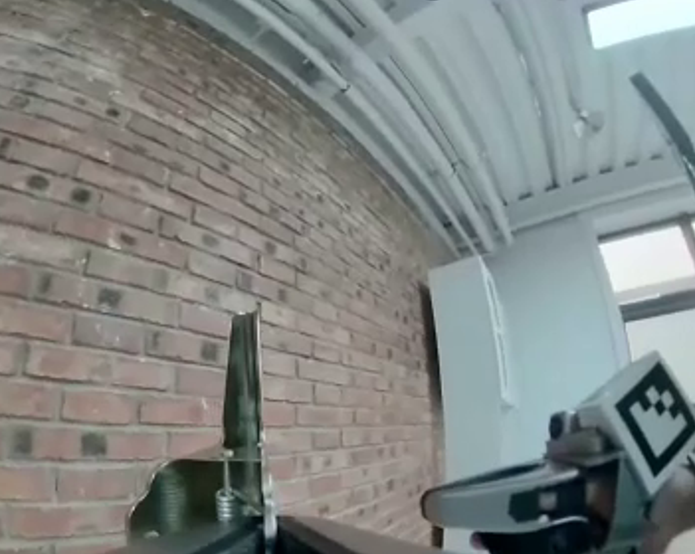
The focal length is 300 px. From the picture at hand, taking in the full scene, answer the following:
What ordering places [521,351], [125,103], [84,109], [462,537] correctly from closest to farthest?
[84,109] < [125,103] < [462,537] < [521,351]

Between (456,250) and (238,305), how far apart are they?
2.379 metres

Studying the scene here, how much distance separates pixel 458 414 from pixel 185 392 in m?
1.138

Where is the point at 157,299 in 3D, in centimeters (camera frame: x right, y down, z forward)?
(-32.6, 2.5, 45.5)

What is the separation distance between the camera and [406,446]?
1012mm

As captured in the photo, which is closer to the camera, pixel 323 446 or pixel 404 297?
pixel 323 446

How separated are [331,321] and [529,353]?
1.839 m

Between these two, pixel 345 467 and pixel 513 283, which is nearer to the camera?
pixel 345 467

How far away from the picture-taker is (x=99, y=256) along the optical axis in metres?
0.395

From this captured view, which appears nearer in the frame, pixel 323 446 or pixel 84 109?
pixel 84 109

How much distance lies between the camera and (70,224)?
0.370m

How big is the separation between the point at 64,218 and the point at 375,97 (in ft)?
4.570

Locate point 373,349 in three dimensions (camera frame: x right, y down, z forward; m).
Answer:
(0.091, 0.237, 0.998)

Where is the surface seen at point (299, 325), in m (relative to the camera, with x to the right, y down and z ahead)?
(-0.116, 0.119, 0.738)

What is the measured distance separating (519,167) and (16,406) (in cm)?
281.7

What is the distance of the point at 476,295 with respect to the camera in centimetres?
135.3

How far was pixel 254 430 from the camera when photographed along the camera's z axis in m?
0.107

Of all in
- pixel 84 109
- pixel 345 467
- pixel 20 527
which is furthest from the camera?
pixel 345 467

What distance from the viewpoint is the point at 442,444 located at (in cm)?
131.0

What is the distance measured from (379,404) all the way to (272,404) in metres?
0.462

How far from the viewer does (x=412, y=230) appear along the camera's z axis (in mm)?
1760

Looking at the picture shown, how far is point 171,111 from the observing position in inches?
25.22

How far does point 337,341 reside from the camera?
0.846 metres
